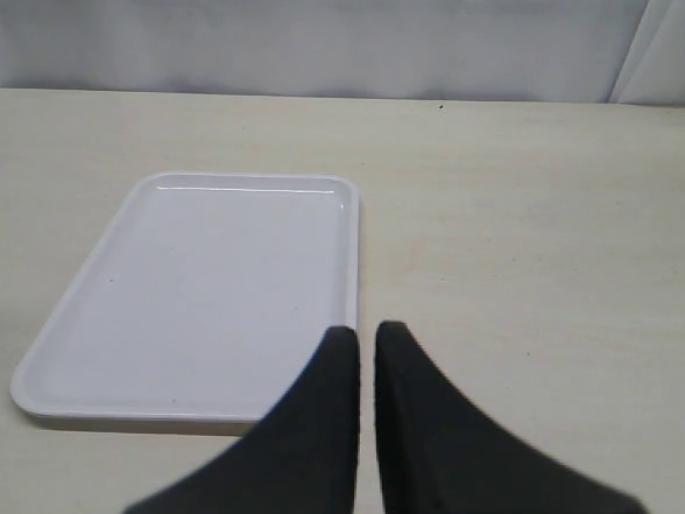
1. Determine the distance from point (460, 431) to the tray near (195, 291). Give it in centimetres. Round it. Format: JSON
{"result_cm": 36}
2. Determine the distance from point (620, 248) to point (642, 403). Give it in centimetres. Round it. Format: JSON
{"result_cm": 16}
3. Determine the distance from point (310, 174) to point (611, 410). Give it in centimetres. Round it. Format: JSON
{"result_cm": 33}
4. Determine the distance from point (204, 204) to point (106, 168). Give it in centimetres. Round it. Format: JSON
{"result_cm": 13}
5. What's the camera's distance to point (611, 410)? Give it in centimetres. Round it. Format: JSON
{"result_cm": 34}
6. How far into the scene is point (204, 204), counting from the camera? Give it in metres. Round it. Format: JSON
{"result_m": 0.50}
